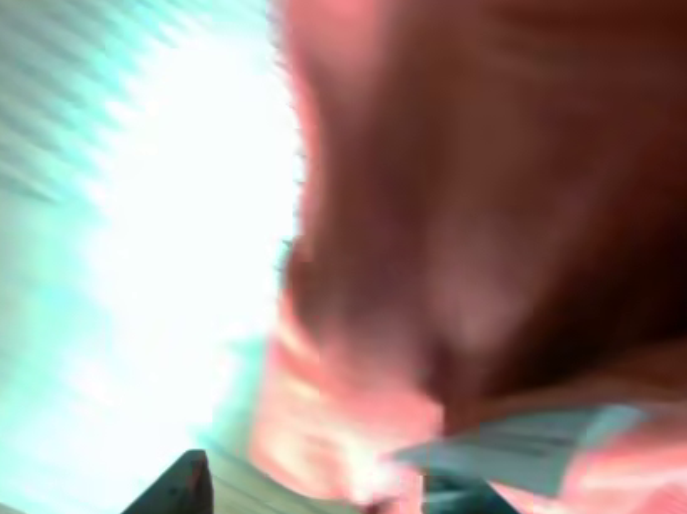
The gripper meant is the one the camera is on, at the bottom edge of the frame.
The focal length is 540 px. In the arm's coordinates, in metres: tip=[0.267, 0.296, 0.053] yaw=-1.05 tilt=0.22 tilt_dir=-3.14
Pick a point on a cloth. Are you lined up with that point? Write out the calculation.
Cloth: at (574, 246)
Where the gripper would land: (340, 288)
Error right in the picture ≈ 0.055 m
Error up in the picture ≈ 0.018 m
Picture right, in the arm's axes = (cos(yaw), sin(yaw)) = (cos(-1.05), sin(-1.05)) = (0.498, -0.867)
Picture up, in the arm's axes = (-sin(yaw), cos(yaw)) = (0.867, 0.498)
Move = error right * picture right + error up * picture up = 0.055 * (0.498, -0.867) + 0.018 * (0.867, 0.498) = (0.043, -0.039) m
New position = tip + move = (0.267, 0.296) + (0.043, -0.039) = (0.310, 0.257) m
Length of the move = sqrt(0.043^2 + (-0.039)^2) = 0.058 m
Lined up (within 0.02 m)? 0.058 >= 0.02, so no
